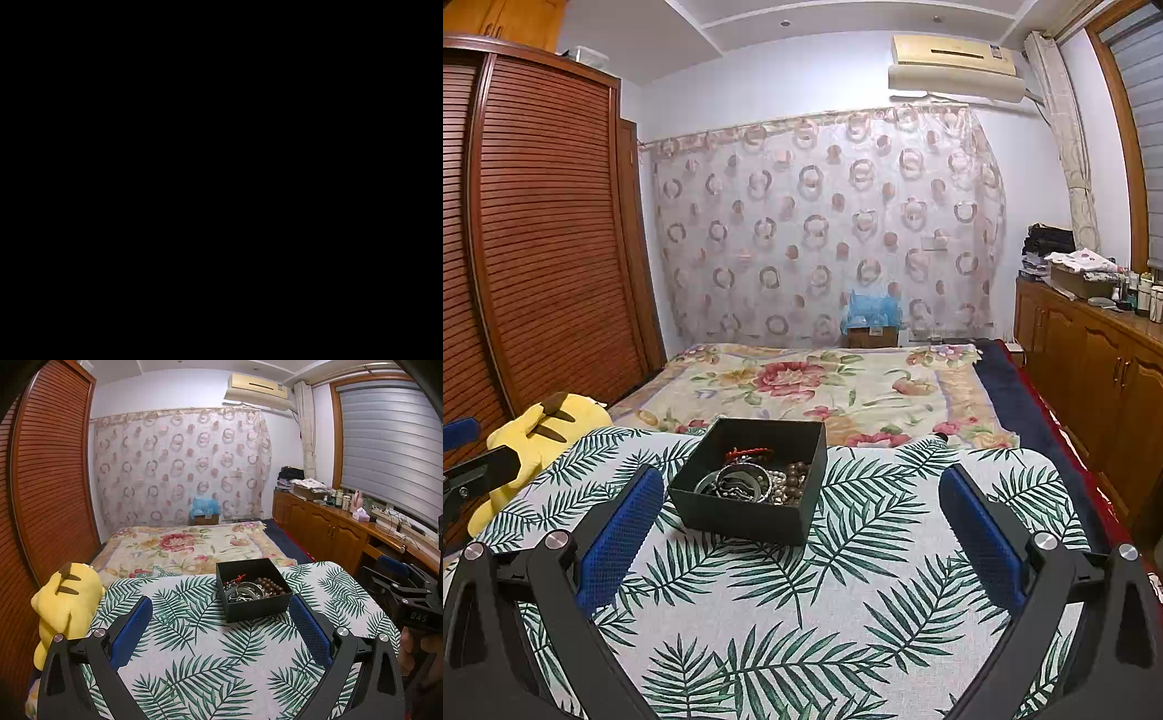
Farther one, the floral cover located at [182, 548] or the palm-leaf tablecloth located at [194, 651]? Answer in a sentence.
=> Between the palm-leaf tablecloth located at [194, 651] and the floral cover located at [182, 548], the one that lies farther from the camera is the floral cover.
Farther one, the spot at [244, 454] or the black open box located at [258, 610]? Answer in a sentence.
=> Between the black open box located at [258, 610] and the spot at [244, 454], the one that lies farther from the camera is the spot at [244, 454].
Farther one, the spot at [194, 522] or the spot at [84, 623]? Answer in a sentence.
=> Between the spot at [84, 623] and the spot at [194, 522], the one that lies farther from the camera is the spot at [194, 522].
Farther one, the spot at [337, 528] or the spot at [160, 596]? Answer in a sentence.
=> Between the spot at [160, 596] and the spot at [337, 528], the one that lies farther from the camera is the spot at [337, 528].
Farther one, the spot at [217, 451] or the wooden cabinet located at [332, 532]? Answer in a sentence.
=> Between the wooden cabinet located at [332, 532] and the spot at [217, 451], the one that lies farther from the camera is the spot at [217, 451].
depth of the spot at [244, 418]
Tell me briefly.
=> The spot at [244, 418] is at a depth of 5.5 ft.
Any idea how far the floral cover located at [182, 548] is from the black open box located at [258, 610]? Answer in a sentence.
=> From the floral cover located at [182, 548] to the black open box located at [258, 610] it is 3.0 ft.
